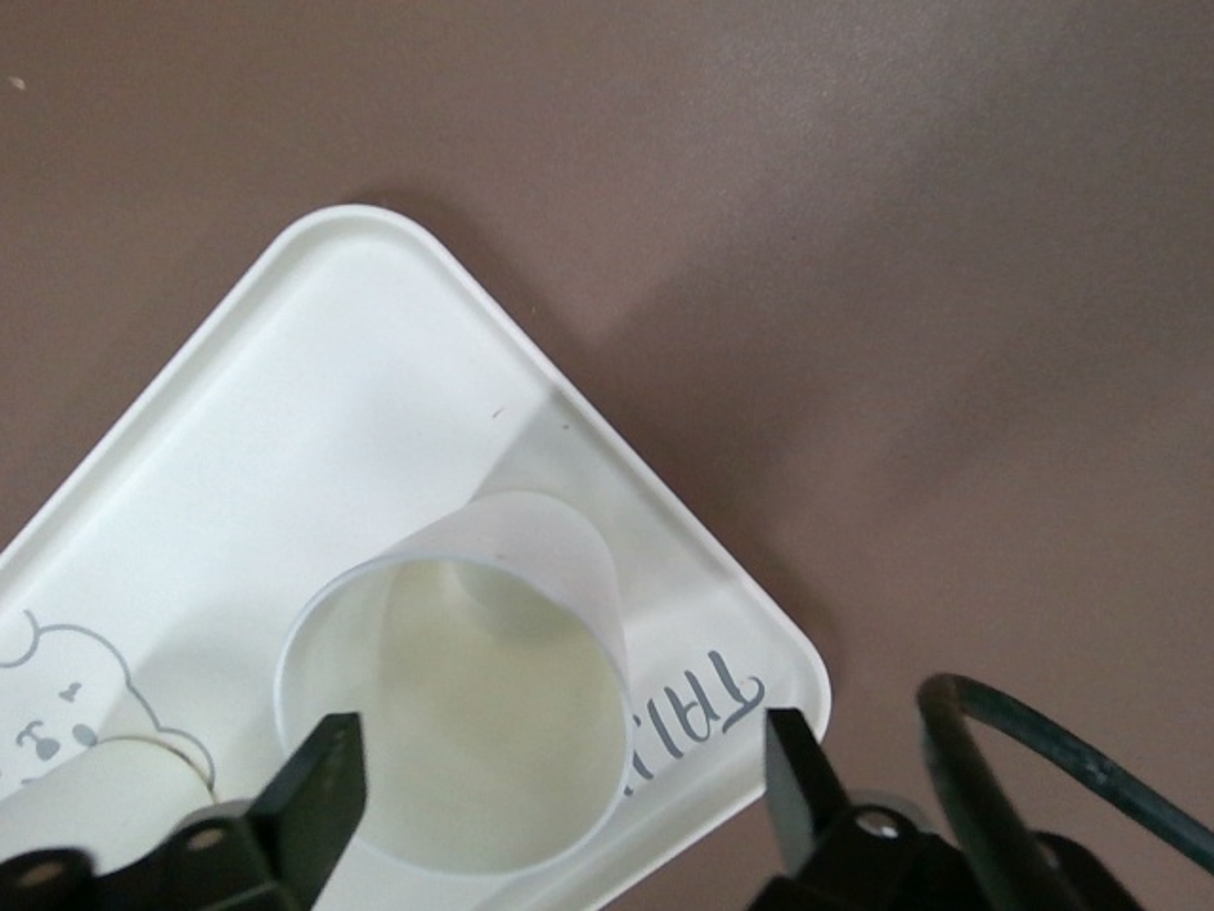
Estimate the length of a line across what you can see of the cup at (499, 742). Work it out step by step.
True span ≈ 7.3 cm
Edges: (391, 549), (563, 857)
Span in the image = √((563 - 391)² + (857 - 549)²) = 353 px
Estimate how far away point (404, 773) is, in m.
0.168
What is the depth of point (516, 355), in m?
0.215
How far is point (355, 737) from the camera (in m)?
0.147
